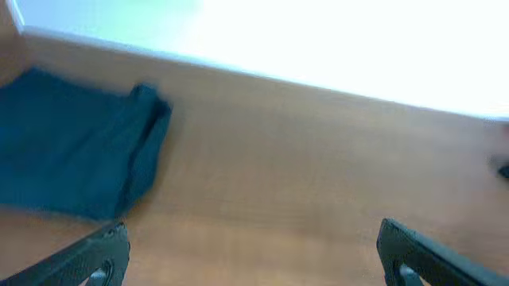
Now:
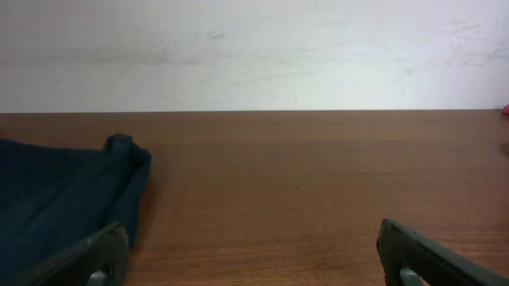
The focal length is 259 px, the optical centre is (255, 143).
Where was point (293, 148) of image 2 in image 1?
[300, 125]
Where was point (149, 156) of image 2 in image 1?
[169, 109]
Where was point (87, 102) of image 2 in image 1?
[110, 39]
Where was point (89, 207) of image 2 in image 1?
[118, 152]
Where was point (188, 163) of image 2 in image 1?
[202, 121]
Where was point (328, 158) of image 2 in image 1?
[330, 141]
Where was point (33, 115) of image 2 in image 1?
[56, 42]
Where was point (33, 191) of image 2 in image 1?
[68, 128]
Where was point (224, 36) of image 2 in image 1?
out of view
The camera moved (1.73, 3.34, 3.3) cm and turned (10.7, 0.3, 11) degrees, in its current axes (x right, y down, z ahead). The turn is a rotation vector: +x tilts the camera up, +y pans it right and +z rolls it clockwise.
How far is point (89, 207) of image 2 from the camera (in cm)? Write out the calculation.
Match in image 1: (118, 152)
Lens distortion: small
Corrected for the turn = (118, 152) rotated by (-10.7, -0.3, -11) degrees = (121, 229)
Disparity in x = 121 − 89 = 32 px
Pixels from centre = 121 − 255 = -134 px
Depth = (focal length × move right − pixels from centre × move ahead) ÷ disparity = (259 × 1.73 − (-134) × 3.3) ÷ 32 = (448.07 − (-442.2)) ÷ 32 = 890.27 ÷ 32 = 27.8 cm
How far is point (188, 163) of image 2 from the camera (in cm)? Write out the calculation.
Match in image 1: (202, 121)
Lens distortion: small
Corrected for the turn = (202, 121) rotated by (-10.7, -0.3, -11) degrees = (202, 180)
Disparity in y = 180 − 163 = 17 px
Pixels from centre = 180 − 143 = 37 px
Depth = (focal length × move down − pixels from centre × move ahead) ÷ disparity = (259 × 3.34 − 37 × 3.3) ÷ 17 = (865.06 − 122.1) ÷ 17 = 742.96 ÷ 17 = 43.7 cm
